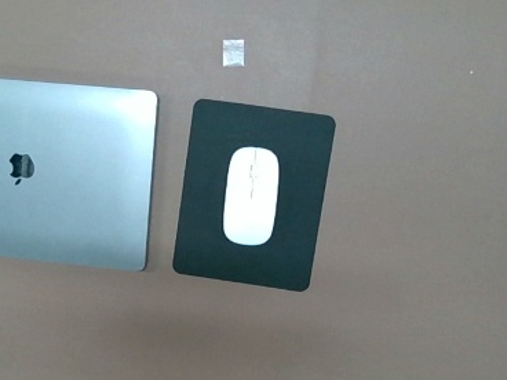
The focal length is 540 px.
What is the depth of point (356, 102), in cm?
60.1
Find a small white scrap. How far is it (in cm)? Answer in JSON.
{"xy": [232, 48], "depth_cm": 60.3}
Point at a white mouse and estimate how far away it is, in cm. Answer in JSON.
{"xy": [254, 167], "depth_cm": 61.7}
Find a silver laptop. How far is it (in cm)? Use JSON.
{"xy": [21, 170], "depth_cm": 62.7}
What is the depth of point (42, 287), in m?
0.655
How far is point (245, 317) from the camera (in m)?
0.642
